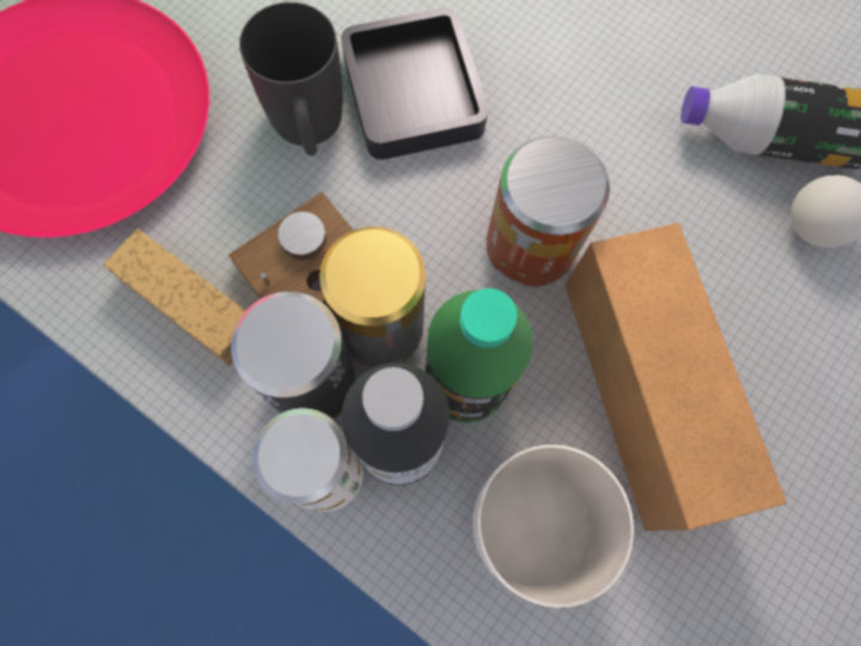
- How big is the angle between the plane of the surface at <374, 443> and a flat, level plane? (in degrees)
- 64°
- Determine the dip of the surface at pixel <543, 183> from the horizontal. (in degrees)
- 0°
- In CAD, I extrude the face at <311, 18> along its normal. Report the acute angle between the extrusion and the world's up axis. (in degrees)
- 90°
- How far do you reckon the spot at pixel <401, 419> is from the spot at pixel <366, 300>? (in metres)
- 0.106 m
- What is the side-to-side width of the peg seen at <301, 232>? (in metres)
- 0.035 m
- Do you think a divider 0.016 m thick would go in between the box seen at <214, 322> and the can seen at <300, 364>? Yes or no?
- yes
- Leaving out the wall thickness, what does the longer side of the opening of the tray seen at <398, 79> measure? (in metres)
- 0.103 m
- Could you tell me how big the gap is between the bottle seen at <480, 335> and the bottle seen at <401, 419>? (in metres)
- 0.006 m
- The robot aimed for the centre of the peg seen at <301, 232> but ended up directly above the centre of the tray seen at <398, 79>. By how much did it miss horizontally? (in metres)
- 0.172 m
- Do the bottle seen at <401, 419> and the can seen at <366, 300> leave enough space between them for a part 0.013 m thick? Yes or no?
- yes
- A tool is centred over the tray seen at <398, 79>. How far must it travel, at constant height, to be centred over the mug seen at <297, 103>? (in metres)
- 0.095 m
